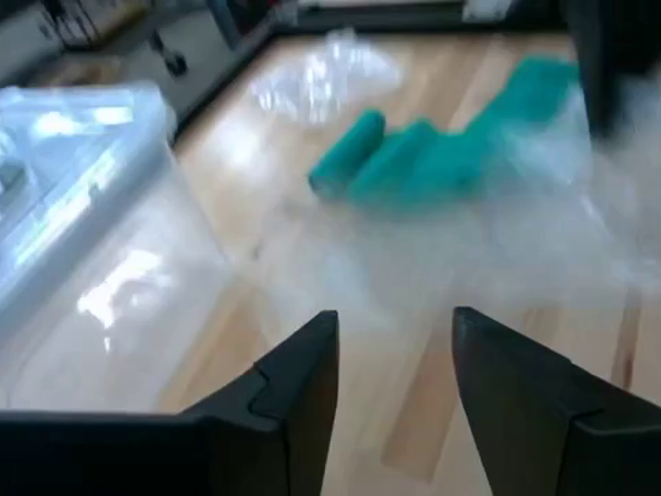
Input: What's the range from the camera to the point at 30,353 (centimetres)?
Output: 24.4
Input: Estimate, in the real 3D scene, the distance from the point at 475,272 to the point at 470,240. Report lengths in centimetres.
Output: 3.0
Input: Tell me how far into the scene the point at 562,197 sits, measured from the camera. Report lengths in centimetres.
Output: 34.5
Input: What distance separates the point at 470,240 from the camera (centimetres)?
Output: 34.2
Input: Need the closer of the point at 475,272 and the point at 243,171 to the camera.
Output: point at 475,272
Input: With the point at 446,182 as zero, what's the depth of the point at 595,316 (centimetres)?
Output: -8.2
